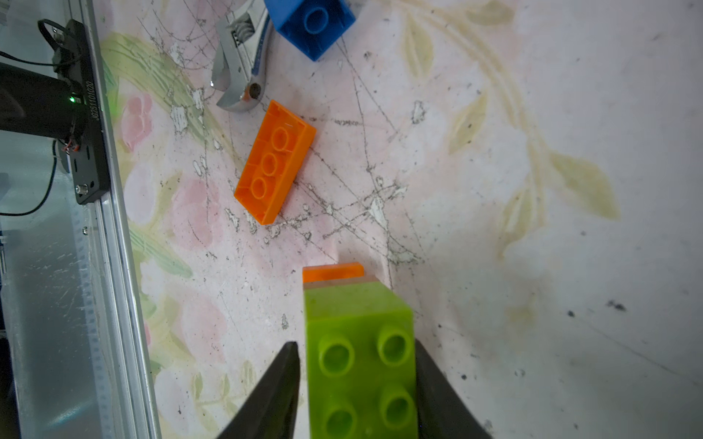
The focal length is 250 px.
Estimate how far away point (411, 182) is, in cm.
12.2
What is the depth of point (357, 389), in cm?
6.9
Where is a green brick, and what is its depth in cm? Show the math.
Position in the image: (361, 361)
Opposite edges: (306, 353), (415, 349)
Apparent span = √((415 - 306)² + (353 - 349)²) = 109 px
Actual span ≈ 3.1 cm
Depth = focal length · actual span / apparent span = 250 · 3.1 / 109 = 7.1 cm
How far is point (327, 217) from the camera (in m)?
0.146
